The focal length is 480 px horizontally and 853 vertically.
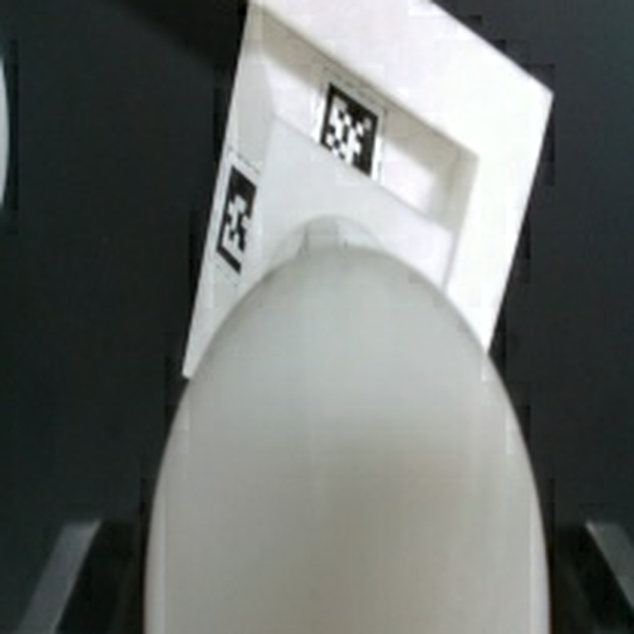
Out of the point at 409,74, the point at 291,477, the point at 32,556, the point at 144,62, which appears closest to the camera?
the point at 291,477

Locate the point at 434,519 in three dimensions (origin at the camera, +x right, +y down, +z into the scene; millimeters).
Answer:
(15, 15, 63)

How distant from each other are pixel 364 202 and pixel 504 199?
6.8 centimetres

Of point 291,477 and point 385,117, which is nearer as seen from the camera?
point 291,477

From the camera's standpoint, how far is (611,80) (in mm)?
203

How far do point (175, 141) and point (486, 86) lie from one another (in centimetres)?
12.0

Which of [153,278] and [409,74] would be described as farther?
[153,278]

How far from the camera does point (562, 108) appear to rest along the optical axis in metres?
0.204

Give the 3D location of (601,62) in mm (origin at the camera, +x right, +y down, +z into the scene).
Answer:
(120, -60, 202)

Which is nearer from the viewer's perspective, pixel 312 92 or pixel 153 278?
pixel 312 92

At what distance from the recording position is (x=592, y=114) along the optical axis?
20.5 cm

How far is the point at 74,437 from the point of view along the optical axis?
0.211 metres

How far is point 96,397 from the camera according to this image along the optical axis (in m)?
0.209

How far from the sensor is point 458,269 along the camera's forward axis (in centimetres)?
18.0

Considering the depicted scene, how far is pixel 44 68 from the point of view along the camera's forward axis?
18.7cm

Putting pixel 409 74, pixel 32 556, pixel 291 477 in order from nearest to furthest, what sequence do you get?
pixel 291 477
pixel 409 74
pixel 32 556

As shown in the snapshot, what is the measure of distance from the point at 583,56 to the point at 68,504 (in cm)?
24.7

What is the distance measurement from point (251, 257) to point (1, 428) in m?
0.141

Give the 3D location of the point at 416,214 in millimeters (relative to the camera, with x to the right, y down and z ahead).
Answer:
(29, -17, 141)

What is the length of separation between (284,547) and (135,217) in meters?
0.158

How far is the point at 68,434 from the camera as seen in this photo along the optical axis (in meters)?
0.211

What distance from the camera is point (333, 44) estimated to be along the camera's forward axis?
16.5cm

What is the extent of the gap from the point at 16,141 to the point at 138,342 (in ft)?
0.211
